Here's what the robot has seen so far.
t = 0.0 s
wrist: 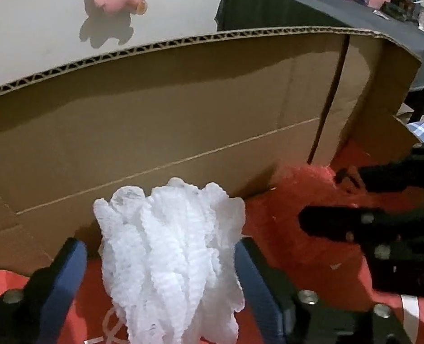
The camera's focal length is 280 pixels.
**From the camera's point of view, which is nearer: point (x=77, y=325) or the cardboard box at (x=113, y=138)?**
the cardboard box at (x=113, y=138)

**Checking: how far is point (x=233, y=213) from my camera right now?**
approximately 144mm

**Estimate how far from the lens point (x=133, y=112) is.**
approximately 112mm

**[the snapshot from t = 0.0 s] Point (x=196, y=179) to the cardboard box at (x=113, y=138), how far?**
approximately 65mm

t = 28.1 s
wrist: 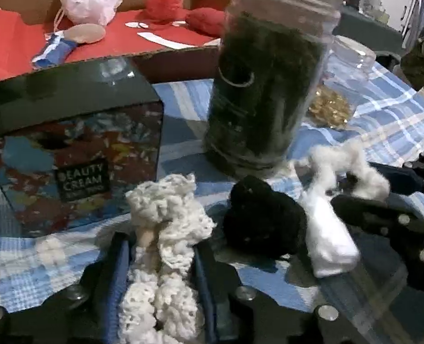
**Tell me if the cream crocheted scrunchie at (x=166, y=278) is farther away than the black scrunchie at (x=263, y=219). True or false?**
false

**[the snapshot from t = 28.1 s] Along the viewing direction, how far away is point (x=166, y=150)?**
approximately 172mm

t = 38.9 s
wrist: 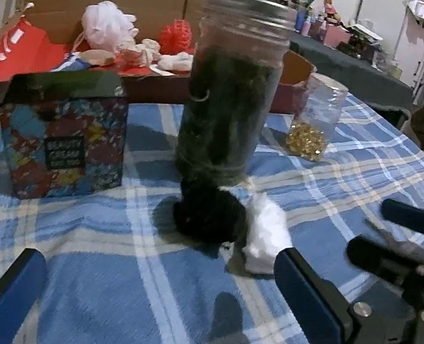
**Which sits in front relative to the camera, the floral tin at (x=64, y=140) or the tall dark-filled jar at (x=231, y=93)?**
the floral tin

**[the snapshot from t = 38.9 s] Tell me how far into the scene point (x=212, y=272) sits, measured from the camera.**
approximately 140mm

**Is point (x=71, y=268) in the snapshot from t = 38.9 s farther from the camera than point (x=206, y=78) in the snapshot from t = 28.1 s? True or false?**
false

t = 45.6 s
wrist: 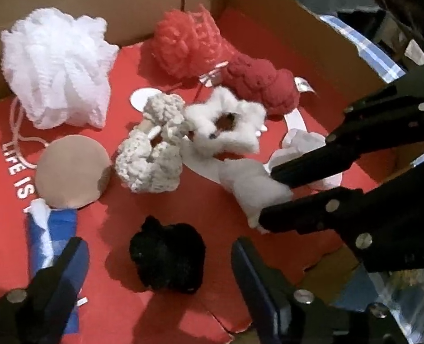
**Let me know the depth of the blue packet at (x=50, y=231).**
approximately 133mm

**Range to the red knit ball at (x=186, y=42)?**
approximately 200mm

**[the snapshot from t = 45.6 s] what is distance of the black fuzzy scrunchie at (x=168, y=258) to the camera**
approximately 128mm

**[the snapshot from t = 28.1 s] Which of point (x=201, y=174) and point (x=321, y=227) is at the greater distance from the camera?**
point (x=201, y=174)

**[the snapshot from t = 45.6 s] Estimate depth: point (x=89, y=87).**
approximately 162mm

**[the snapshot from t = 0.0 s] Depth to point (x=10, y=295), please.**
approximately 63mm

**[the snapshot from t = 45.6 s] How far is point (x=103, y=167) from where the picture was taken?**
approximately 170mm

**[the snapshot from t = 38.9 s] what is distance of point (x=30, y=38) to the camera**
approximately 296mm

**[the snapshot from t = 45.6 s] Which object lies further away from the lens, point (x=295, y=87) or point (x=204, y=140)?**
point (x=295, y=87)

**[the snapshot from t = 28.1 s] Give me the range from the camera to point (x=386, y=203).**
approximately 135mm

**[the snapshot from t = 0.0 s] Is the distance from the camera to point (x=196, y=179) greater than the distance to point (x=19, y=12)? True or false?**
false

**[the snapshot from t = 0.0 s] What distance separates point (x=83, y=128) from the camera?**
approximately 103mm

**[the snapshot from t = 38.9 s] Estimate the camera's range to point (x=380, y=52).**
approximately 1311mm

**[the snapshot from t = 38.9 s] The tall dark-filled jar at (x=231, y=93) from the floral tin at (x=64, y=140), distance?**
approximately 97mm

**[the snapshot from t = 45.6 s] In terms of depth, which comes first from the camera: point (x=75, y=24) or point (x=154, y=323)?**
point (x=154, y=323)

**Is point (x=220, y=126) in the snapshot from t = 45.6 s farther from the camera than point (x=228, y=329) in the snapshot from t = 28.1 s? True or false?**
true

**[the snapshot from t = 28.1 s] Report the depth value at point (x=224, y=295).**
approximately 81mm

